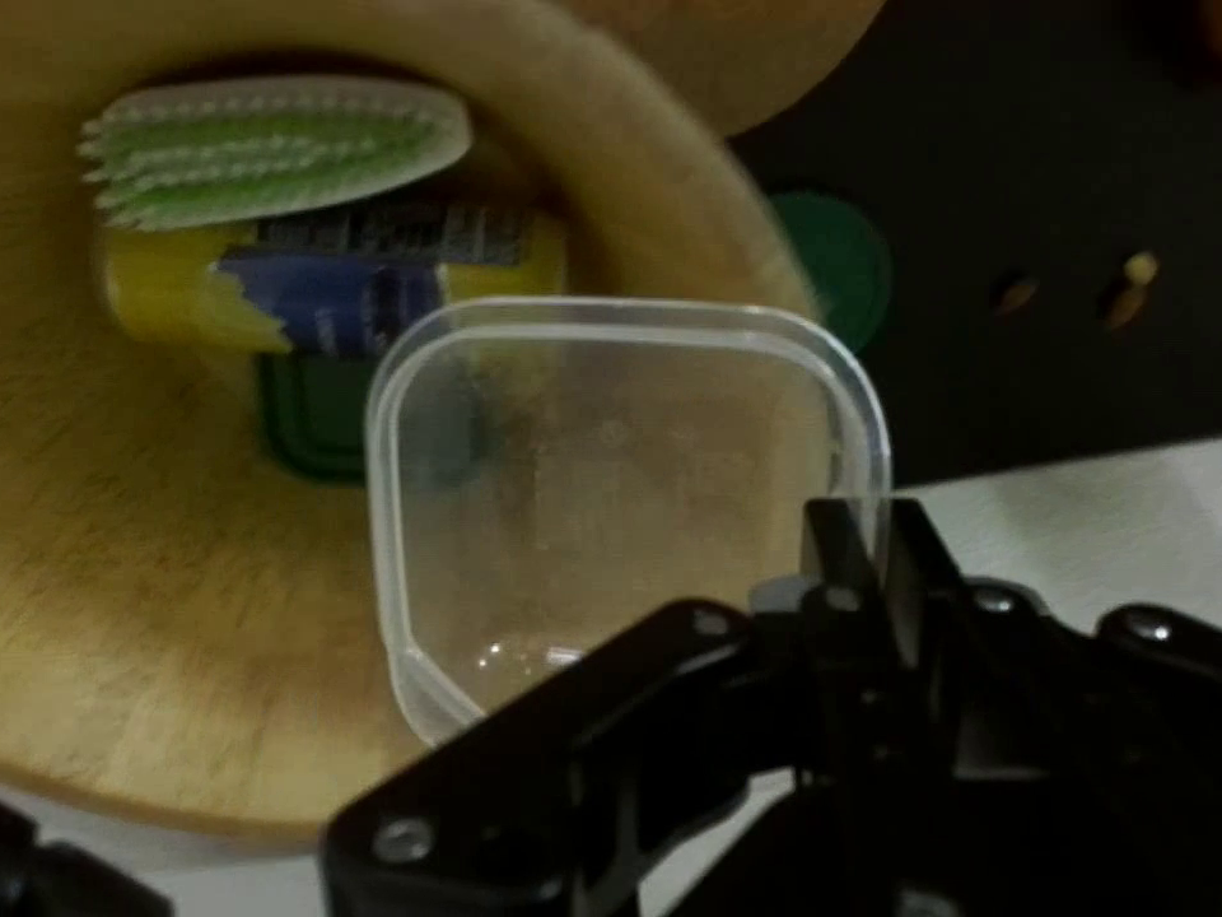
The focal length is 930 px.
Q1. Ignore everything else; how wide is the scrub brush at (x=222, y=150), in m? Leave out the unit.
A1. 0.037

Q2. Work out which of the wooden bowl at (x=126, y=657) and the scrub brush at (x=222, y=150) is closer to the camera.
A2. scrub brush

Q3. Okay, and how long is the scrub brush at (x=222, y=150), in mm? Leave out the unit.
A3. 105

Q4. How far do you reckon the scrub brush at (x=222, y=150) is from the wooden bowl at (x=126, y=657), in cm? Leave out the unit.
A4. 18.8

